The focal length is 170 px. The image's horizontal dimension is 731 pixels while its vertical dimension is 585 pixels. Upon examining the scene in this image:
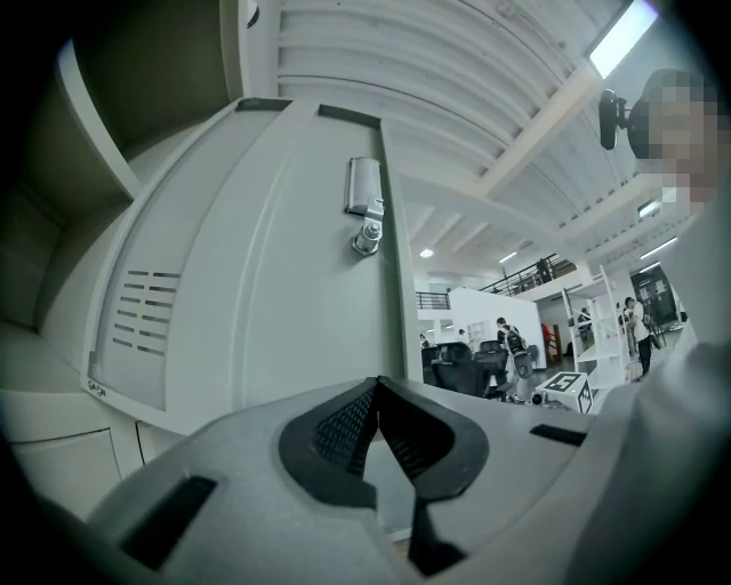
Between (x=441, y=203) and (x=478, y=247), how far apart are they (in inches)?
174.14

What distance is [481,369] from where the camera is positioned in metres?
1.12

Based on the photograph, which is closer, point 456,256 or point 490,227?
point 490,227

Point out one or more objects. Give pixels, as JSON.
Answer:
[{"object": "door", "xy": [286, 263]}]

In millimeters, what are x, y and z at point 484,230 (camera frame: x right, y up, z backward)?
(3051, 1688, -4042)

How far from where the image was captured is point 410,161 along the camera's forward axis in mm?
1244

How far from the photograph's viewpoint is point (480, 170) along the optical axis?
4.163ft

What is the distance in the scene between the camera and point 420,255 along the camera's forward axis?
5.78m

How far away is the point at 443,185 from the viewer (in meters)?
1.26

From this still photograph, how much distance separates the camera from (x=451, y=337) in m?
6.28

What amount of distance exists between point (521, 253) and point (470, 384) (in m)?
5.83

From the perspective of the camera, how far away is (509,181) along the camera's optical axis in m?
1.12

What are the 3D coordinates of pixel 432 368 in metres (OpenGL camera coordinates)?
(0.546, -0.686, -1.441)

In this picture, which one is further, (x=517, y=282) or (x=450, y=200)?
(x=517, y=282)

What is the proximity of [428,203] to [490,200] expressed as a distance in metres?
0.65

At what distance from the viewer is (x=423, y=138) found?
106.8 centimetres

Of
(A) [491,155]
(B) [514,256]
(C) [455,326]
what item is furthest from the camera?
(C) [455,326]

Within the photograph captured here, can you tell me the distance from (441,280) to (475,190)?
5.59m
